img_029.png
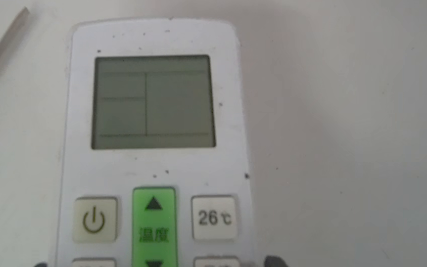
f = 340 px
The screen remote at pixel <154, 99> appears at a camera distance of 0.096 meters.
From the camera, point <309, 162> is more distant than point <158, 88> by 0.059 meters.
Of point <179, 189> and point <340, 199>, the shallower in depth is point <179, 189>.
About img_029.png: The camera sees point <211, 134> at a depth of 0.097 meters.
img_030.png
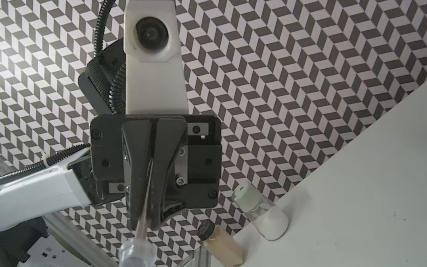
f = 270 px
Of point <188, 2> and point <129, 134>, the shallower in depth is point <129, 134>.
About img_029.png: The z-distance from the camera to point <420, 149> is 0.164 meters.
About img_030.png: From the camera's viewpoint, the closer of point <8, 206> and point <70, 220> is point <8, 206>.
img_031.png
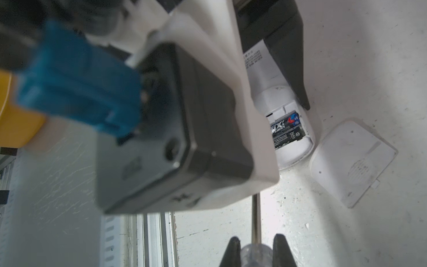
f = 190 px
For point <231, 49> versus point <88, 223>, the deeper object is point <88, 223>.
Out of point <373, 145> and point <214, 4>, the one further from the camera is point <373, 145>.
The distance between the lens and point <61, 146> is 0.446 meters.
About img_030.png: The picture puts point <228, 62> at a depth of 0.624 meters.
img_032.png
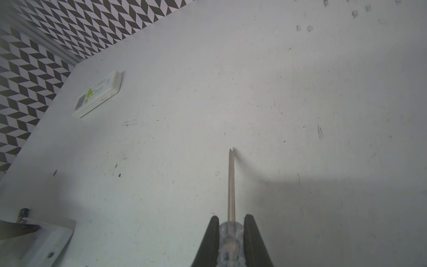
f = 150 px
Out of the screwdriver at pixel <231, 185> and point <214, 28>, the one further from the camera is point <214, 28>.
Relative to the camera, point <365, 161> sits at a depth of 0.097 meters.
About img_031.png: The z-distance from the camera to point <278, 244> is 0.075 meters.
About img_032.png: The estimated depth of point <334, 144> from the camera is 0.109 meters.
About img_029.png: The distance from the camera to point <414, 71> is 0.175 meters.
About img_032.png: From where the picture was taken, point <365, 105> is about 0.109 meters away.
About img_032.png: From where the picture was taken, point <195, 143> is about 0.169 meters away.
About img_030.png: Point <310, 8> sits 0.599 meters from the camera.
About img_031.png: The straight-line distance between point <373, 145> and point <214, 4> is 0.127 meters.
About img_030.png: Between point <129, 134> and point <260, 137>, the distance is 0.522 meters.
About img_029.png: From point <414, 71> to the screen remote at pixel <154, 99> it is 0.133 meters.
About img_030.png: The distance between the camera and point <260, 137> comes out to 0.675 meters.
